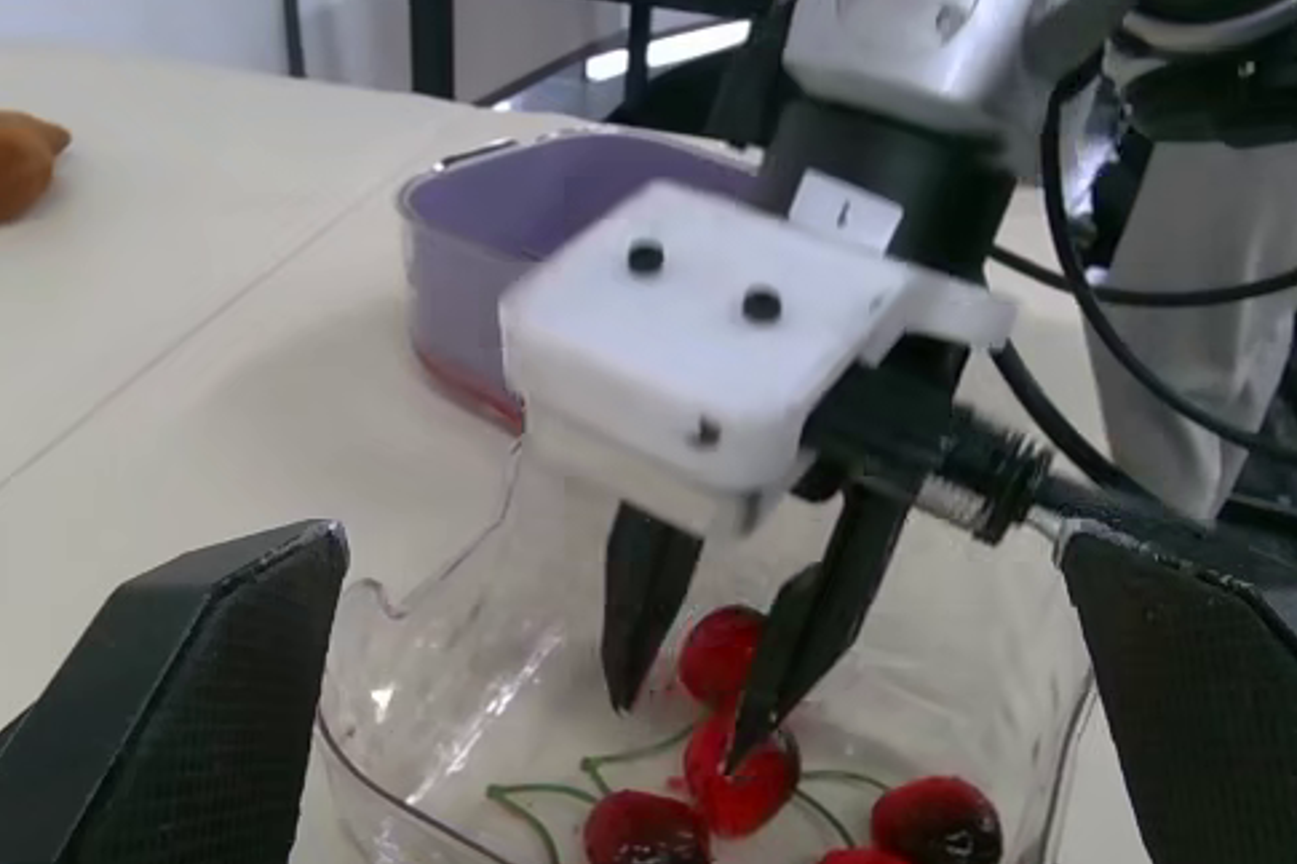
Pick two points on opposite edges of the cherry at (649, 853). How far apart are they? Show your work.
Physical span ≈ 2.7 cm
Opposite edges: (586, 853), (710, 853)
Apparent span = 710 - 586 = 124 px
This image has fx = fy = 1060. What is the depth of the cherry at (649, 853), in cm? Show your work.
Distance from the camera = focal length · physical span / apparent span = 1060 · 2.7 / 124 = 23.1 cm
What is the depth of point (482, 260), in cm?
35.8
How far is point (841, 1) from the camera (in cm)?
17.8
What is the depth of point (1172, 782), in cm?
8.1
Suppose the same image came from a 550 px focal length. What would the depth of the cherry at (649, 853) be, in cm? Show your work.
Distance from the camera = focal length · physical span / apparent span = 550 · 2.7 / 124 = 12.0 cm
